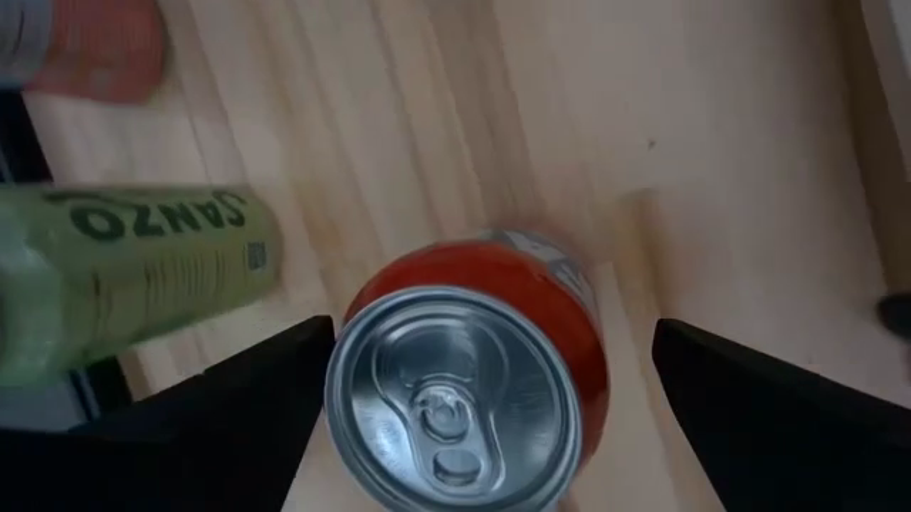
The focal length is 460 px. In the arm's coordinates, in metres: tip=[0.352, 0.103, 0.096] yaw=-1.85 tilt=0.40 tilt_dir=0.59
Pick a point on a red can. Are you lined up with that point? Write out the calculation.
Red can: at (504, 263)
Spot straight below the gripper: (501, 340)
Error right in the picture ≈ 0.004 m
Error up in the picture ≈ 0.020 m
Picture right, in the arm's axes = (cos(yaw), sin(yaw)) = (cos(-1.85), sin(-1.85)) = (-0.276, -0.961)
Picture up, in the arm's axes = (-sin(yaw), cos(yaw)) = (0.961, -0.276)
Move = error right × picture right + error up × picture up = 0.004 × (-0.276, -0.961) + 0.020 × (0.961, -0.276) = (0.018, -0.009) m
Target = tip + move = (0.352, 0.103) + (0.018, -0.009) = (0.370, 0.094) m
Length of the move = √(0.018² + (-0.009)²) = 0.02012 m
Lined up (within 0.02 m)? 0.02012 ≥ 0.02, so no
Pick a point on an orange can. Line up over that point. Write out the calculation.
Orange can: at (80, 44)
Spot straight below the gripper: (501, 340)
Error right in the picture ≈ -0.197 m
Error up in the picture ≈ 0.104 m
Picture right, in the arm's axes = (cos(yaw), sin(yaw)) = (cos(-1.85), sin(-1.85)) = (-0.276, -0.961)
Picture up, in the arm's axes = (-sin(yaw), cos(yaw)) = (0.961, -0.276)
Move = error right × picture right + error up × picture up = -0.197 × (-0.276, -0.961) + 0.104 × (0.961, -0.276) = (0.154, 0.161) m
Target = tip + move = (0.352, 0.103) + (0.154, 0.161) = (0.506, 0.264) m
Length of the move = √(0.154² + 0.161²) = 0.223 m
Lined up already (within 0.02 m)? 0.223 ≥ 0.02, so no
